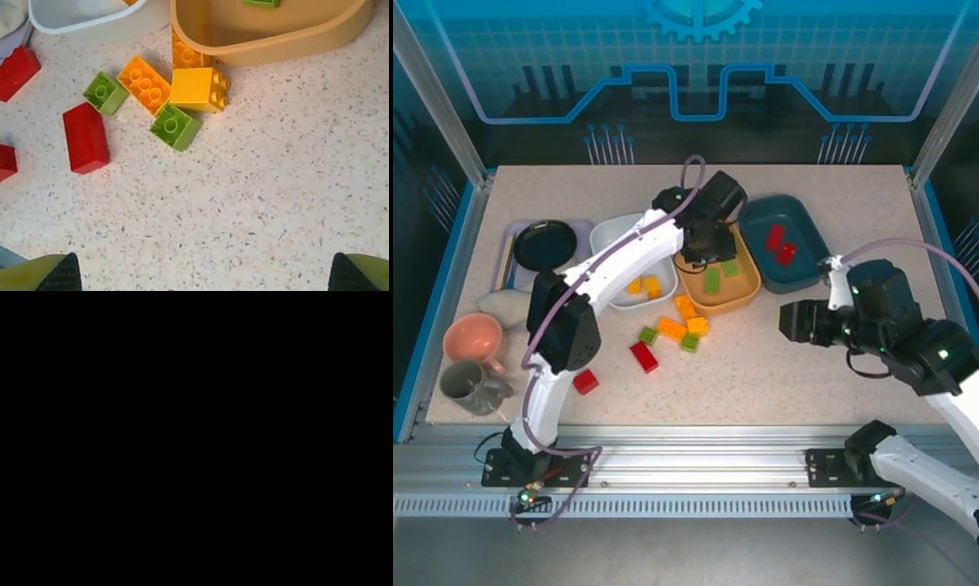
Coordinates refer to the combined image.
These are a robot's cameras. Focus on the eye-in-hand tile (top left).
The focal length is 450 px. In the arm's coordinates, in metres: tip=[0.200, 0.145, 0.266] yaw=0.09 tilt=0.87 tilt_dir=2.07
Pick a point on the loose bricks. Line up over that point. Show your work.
Loose bricks: at (145, 83)
Spot straight below the gripper: (359, 260)
Error right in the picture ~ -0.172 m
Error up in the picture ~ 0.159 m
Picture right, in the arm's axes = (cos(yaw), sin(yaw)) = (cos(0.09), sin(0.09)) = (0.996, 0.090)
Picture up, in the arm's axes = (-sin(yaw), cos(yaw)) = (-0.090, 0.996)
Move = error right * picture right + error up * picture up = -0.172 * (0.996, 0.090) + 0.159 * (-0.090, 0.996) = (-0.186, 0.143) m
Goal = tip + move = (0.200, 0.145) + (-0.186, 0.143) = (0.014, 0.288) m
Distance to move = sqrt((-0.186)**2 + 0.143**2) = 0.235 m
Lined up already (within 0.02 m)? 0.235 >= 0.02, so no
